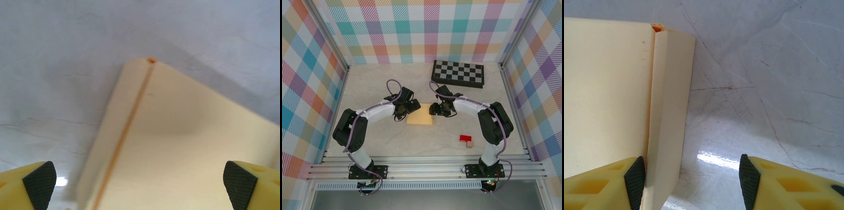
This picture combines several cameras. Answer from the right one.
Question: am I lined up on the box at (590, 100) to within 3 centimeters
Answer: no

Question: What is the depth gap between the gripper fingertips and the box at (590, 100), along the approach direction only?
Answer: approximately 2.1 centimeters

